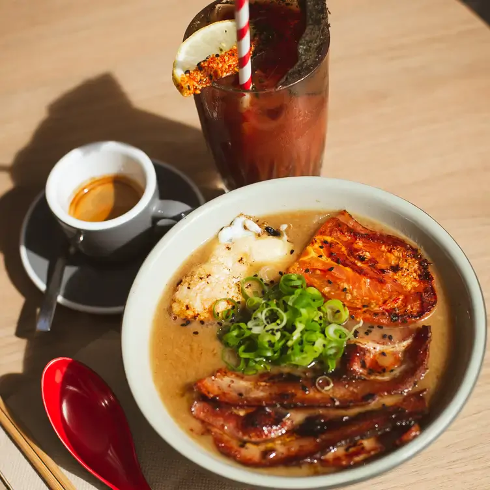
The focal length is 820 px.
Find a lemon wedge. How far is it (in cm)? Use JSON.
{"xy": [206, 57], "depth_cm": 46.5}
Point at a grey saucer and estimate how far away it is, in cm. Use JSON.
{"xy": [83, 269], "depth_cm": 53.3}
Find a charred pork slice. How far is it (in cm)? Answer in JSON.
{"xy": [308, 389], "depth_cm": 42.4}
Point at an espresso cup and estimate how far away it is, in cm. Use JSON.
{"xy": [122, 225], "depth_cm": 50.0}
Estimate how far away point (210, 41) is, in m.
0.466
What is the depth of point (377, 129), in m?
0.588
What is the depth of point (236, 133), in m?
0.494
